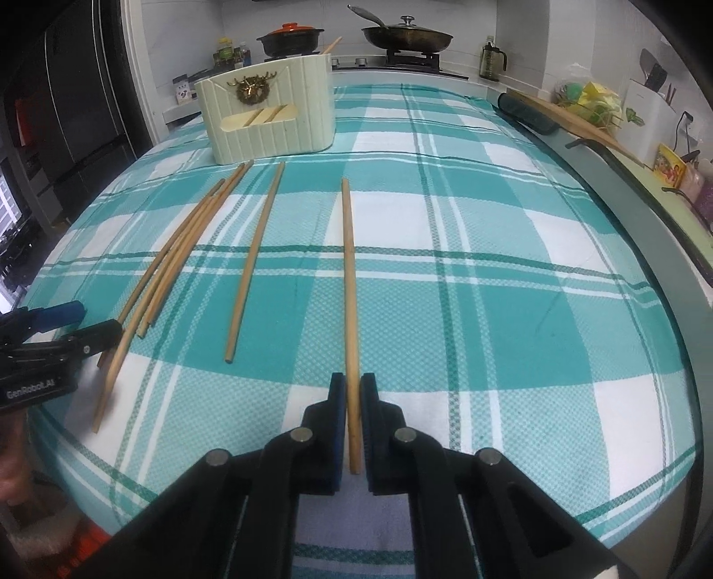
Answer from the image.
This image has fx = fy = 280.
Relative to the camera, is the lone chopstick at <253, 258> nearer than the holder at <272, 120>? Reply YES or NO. YES.
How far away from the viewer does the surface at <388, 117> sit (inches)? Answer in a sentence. The distance from the camera to the surface at <388, 117> is 14.8 in.
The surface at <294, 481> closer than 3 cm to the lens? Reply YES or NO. NO.
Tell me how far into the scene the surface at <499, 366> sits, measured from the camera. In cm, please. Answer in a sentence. The z-distance from the camera to the surface at <499, 366> is 12.7 cm.
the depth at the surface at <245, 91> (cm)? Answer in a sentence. The surface at <245, 91> is at a depth of 21.1 cm.
